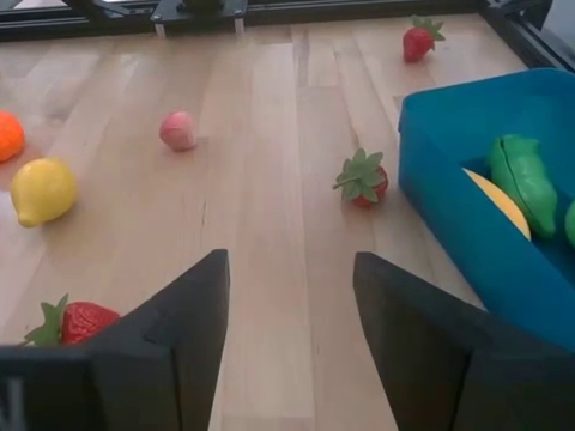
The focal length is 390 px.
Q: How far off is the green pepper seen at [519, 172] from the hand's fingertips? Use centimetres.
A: Approx. 23.0 cm
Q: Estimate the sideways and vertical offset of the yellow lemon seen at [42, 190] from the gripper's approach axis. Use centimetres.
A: Left by 16.3 cm, down by 2.8 cm
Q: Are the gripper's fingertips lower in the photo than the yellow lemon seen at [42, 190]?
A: Yes
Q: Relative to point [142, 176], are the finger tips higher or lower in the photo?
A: Lower
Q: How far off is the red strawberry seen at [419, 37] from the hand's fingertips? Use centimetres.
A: Approx. 40.4 cm
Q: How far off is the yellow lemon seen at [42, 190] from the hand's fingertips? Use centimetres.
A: Approx. 23.8 cm
